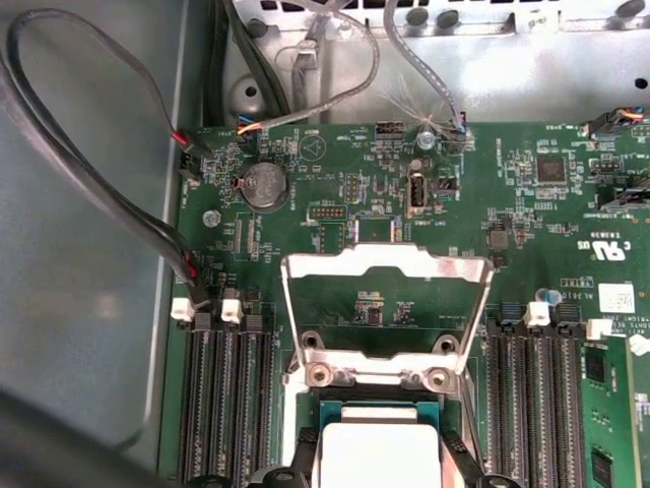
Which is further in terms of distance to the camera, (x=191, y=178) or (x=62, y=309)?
(x=191, y=178)

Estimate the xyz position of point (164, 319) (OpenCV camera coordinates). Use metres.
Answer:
(-0.070, 0.031, 0.173)

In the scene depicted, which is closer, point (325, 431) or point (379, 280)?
point (325, 431)

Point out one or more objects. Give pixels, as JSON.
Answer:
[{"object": "cpu cover", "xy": [386, 266]}]

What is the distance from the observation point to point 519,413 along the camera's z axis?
0.154m

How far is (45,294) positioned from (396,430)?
0.398 feet

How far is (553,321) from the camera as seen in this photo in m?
0.149

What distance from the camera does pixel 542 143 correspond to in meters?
0.171

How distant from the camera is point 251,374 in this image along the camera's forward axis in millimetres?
167

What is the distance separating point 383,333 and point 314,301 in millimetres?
32

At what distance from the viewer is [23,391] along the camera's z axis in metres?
0.105

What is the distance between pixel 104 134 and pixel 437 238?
132 millimetres

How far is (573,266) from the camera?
0.163 m

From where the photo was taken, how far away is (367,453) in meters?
0.145

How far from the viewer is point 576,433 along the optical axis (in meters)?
0.150

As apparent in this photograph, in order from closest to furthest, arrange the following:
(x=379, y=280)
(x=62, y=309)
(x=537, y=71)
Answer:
(x=62, y=309) → (x=379, y=280) → (x=537, y=71)

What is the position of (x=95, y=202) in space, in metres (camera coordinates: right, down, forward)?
(-0.061, -0.012, 0.106)

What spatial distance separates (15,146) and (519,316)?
162 millimetres
